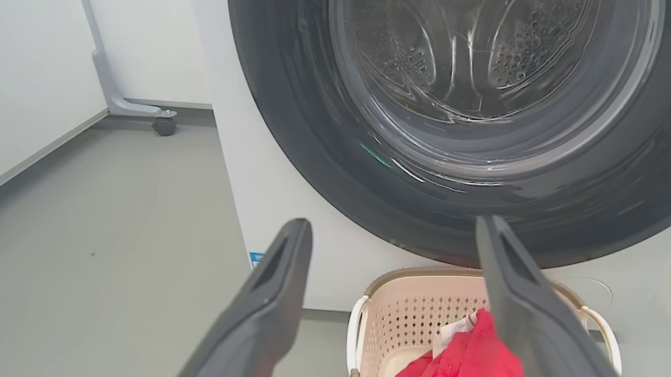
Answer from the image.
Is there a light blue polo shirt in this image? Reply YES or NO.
NO
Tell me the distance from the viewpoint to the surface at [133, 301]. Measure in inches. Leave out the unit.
27.2
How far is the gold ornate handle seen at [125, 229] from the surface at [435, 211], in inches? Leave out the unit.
Not in frame
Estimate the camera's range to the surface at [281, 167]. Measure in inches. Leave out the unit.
19.5
